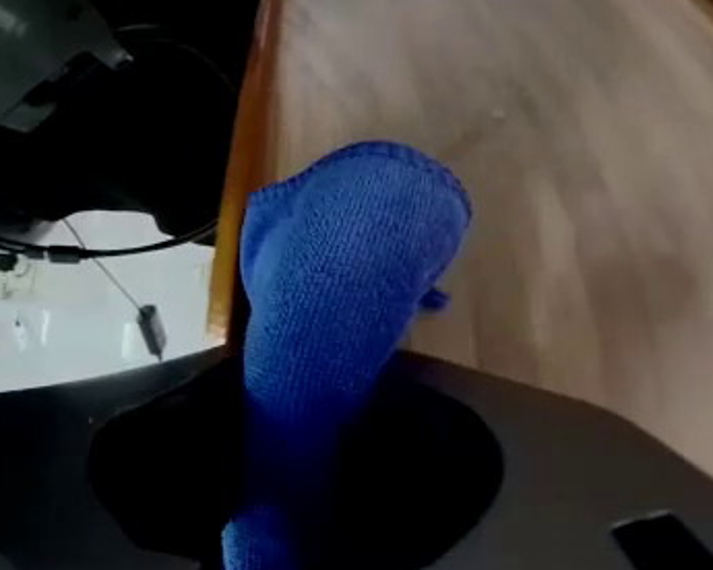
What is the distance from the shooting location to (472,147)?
0.412 ft

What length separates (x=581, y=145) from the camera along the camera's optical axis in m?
0.109

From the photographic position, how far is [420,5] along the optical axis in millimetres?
145

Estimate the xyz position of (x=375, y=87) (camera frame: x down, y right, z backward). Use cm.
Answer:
(-10.3, 1.3, -14.5)

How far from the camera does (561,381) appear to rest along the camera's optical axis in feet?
0.344

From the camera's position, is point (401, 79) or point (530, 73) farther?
point (401, 79)

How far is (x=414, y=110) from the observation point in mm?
136

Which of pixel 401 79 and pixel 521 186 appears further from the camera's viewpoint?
pixel 401 79

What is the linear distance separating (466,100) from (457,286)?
8.7 centimetres

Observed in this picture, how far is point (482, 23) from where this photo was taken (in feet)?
0.428

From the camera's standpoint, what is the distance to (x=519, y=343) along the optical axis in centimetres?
11.1

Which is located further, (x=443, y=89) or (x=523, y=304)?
(x=443, y=89)

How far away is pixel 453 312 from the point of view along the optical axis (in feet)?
0.393

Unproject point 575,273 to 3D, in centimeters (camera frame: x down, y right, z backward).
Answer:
(0.0, 7.9, -10.7)

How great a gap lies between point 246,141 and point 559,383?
17.3 centimetres

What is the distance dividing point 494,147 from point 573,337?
0.080 metres

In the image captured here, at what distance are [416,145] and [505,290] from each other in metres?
0.073

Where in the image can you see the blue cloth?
[337, 281]
